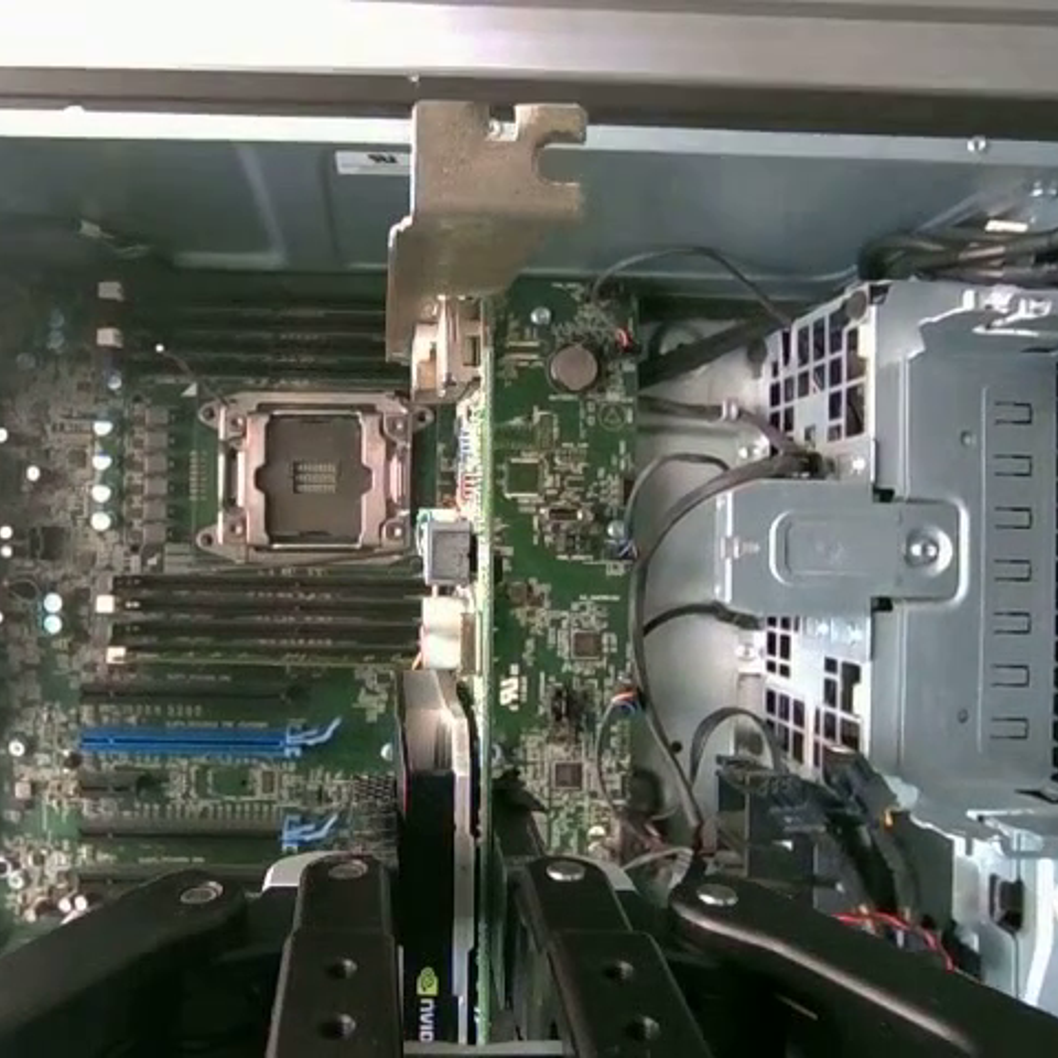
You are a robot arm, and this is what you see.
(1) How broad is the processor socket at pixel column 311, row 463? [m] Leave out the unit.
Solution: 0.083
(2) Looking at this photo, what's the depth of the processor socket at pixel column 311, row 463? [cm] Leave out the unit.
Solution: 38.3
